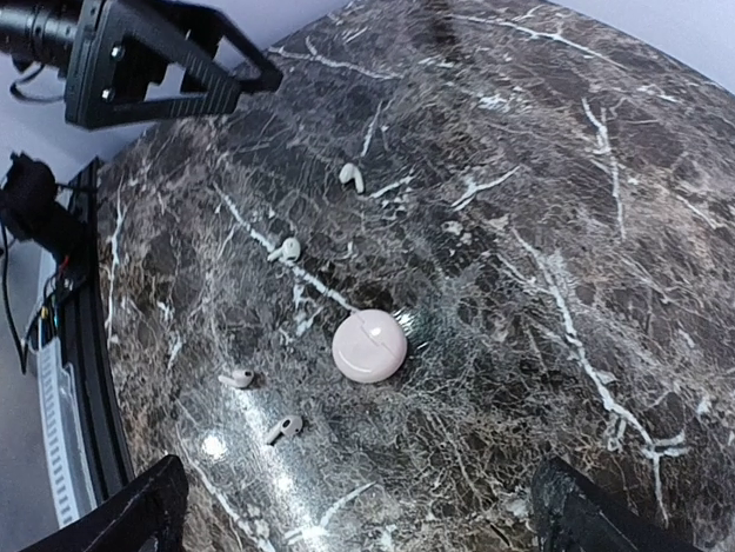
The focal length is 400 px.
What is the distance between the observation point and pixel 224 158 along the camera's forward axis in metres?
0.439

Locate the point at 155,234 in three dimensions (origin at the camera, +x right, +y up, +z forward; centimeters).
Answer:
(-23.6, 4.6, 40.7)

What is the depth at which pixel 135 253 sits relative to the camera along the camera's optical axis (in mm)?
403

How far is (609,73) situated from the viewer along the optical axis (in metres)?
0.344

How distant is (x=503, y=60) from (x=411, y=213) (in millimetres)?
239

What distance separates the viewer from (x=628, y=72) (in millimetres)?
339

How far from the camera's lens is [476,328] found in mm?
259

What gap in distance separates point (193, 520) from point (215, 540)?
0.025 m

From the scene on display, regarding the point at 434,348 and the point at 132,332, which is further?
the point at 132,332

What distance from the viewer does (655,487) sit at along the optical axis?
17.4 cm

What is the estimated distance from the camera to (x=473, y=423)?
0.753ft

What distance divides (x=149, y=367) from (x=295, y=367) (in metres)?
0.148

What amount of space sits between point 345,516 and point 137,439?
0.193 meters

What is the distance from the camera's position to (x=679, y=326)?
0.215 metres

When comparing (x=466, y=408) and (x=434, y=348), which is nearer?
(x=466, y=408)

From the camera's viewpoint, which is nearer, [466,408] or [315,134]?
[466,408]

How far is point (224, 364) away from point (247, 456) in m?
0.077

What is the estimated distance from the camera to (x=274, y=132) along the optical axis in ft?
1.423

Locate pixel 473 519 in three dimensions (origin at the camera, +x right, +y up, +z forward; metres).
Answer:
(0.062, -0.141, 0.200)

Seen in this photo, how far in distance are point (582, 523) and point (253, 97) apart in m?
0.557

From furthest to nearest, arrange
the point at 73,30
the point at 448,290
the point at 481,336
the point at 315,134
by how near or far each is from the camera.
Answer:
1. the point at 315,134
2. the point at 448,290
3. the point at 481,336
4. the point at 73,30

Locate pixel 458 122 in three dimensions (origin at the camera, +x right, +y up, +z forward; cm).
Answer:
(8.7, 14.5, 35.9)

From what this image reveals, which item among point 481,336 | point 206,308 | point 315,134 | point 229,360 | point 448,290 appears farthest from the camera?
point 315,134
